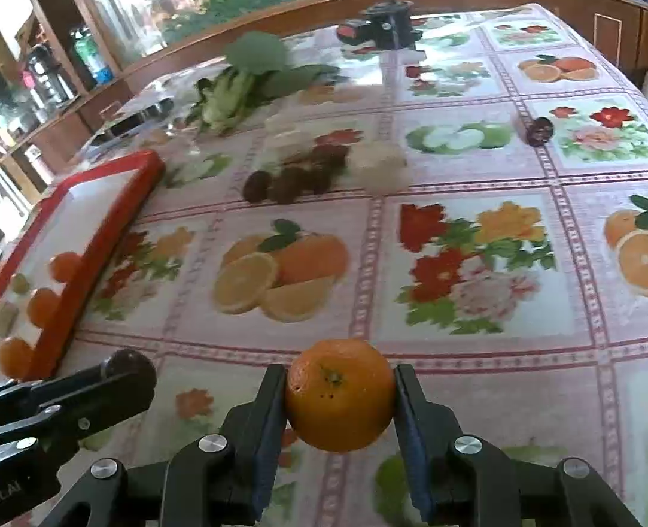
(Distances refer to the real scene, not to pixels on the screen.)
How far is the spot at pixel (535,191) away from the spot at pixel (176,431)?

approximately 256 mm

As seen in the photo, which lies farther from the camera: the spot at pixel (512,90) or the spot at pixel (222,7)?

the spot at pixel (222,7)

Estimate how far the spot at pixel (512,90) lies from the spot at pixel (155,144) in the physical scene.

approximately 423 mm

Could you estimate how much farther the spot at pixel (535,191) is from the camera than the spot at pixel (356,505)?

approximately 76 mm

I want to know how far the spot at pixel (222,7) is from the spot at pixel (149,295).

approximately 1300 mm

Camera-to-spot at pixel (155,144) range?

approximately 433 mm

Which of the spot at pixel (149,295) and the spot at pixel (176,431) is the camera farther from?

the spot at pixel (149,295)

